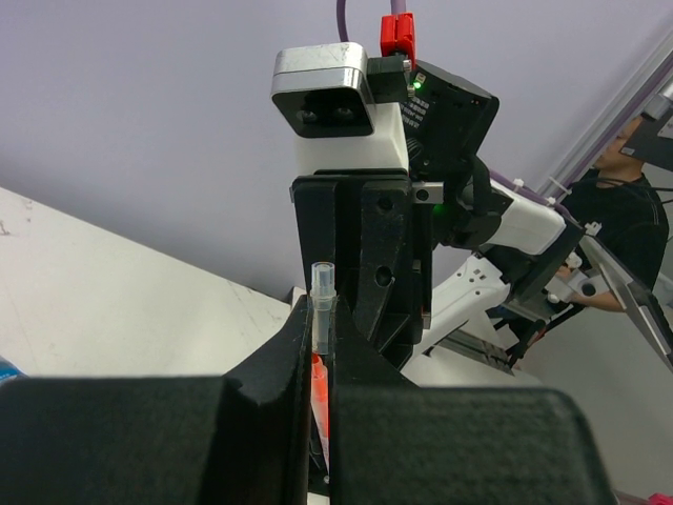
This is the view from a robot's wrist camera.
How much more distant than pixel 60,113 is pixel 543,182?
A: 11.2 centimeters B: 7.7 centimeters C: 16.3 centimeters

A

What distance separates pixel 635,415 from the camera?
A: 50.0 centimeters B: 93.8 centimeters C: 330.7 centimeters D: 176.1 centimeters

D

Which sits further from the lens, pixel 400,302 or pixel 522,106?
A: pixel 522,106 B: pixel 400,302

A

Pixel 140,284: more than 30 centimeters from the lens or not?
A: Yes B: No

A

How far into the scene is pixel 630,37, counting from the camera?
A: 28.0 centimeters B: 61.5 centimeters

B

distance pixel 630,37 and pixel 400,302
A: 36.4 centimeters B: 67.0 centimeters C: 19.8 centimeters

B

Distance, pixel 522,106 to pixel 60,113?
A: 133.1 centimeters B: 71.8 centimeters

B

